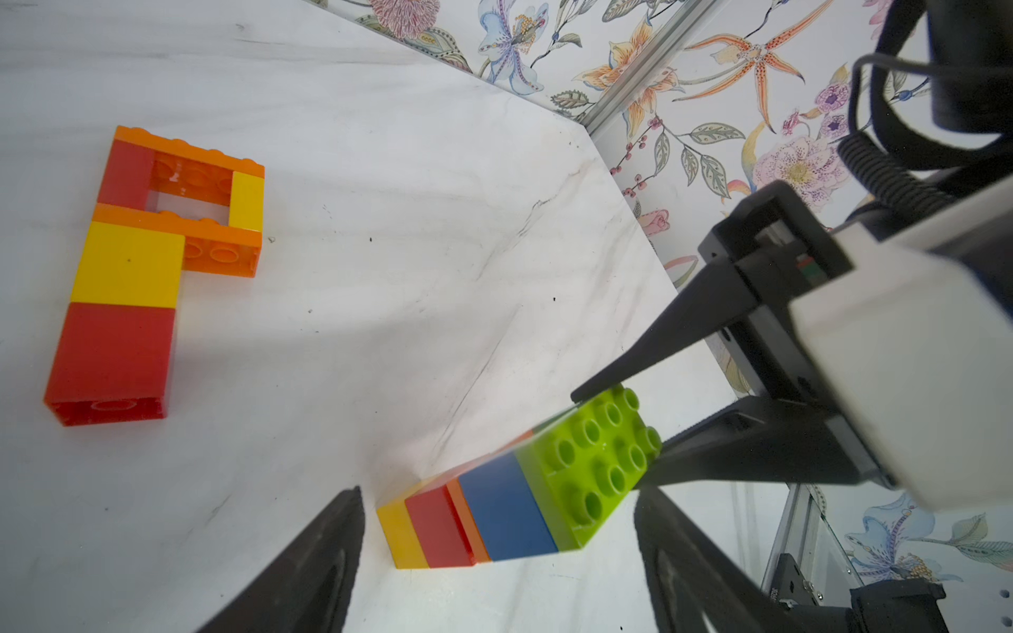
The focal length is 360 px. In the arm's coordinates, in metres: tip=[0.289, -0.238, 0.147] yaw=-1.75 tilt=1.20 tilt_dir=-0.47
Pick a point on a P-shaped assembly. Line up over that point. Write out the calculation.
P-shaped assembly: at (131, 264)
Going straight down, the gripper lands at: (343, 548)
Offset right in the picture ≈ -0.128 m
Offset up in the picture ≈ 0.094 m
Picture right, in the arm's axes = (cos(yaw), sin(yaw)) = (cos(-1.75), sin(-1.75)) = (-0.178, -0.984)
Picture up, in the arm's axes = (-sin(yaw), cos(yaw)) = (0.984, -0.178)
Move = offset right × picture right + offset up × picture up = -0.128 × (-0.178, -0.984) + 0.094 × (0.984, -0.178) = (0.115, 0.109) m
Target = tip + move = (0.289, -0.238) + (0.115, 0.109) = (0.404, -0.129) m
Distance to move = √(0.115² + 0.109²) = 0.158 m
Lined up before moving (within 0.02 m)? 0.158 ≥ 0.02, so no
